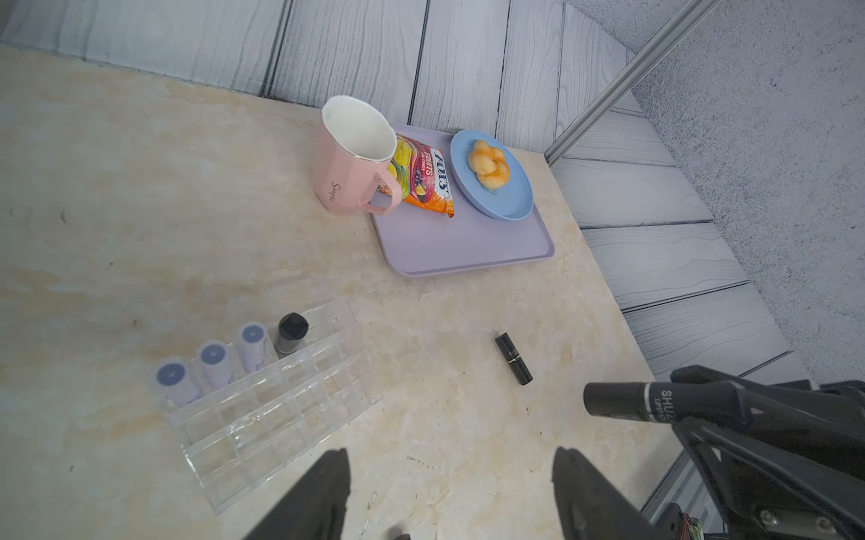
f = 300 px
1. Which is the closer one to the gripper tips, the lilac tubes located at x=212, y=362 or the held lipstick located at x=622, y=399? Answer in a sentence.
It's the held lipstick that's closer.
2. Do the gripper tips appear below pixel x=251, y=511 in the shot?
No.
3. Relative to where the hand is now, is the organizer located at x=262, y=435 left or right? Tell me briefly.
Left.
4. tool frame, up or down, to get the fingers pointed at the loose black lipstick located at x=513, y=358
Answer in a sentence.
In the gripper's own frame, pointing straight at the loose black lipstick located at x=513, y=358 requires the gripper to move down.
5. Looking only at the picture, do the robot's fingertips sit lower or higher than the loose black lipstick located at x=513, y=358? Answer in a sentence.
The robot's fingertips are lower in the picture.
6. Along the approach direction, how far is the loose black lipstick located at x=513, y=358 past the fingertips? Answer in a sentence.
The loose black lipstick located at x=513, y=358 is 11.4 in ahead.
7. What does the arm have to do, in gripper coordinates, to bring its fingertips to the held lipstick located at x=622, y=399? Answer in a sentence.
Using the gripper's own axes, the move from the fingertips to the held lipstick located at x=622, y=399 is 3.7 in right, 1.3 in down and 2.2 in forward.
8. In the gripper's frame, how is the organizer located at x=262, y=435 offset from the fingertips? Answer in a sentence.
The TCP reaches the organizer located at x=262, y=435 after a tool-frame translation of 6.3 in left, 5.7 in down and 4.8 in forward.
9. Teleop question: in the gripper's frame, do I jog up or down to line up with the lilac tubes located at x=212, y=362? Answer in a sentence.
In the end effector's frame, pointing straight at the lilac tubes located at x=212, y=362 requires the gripper to move down.
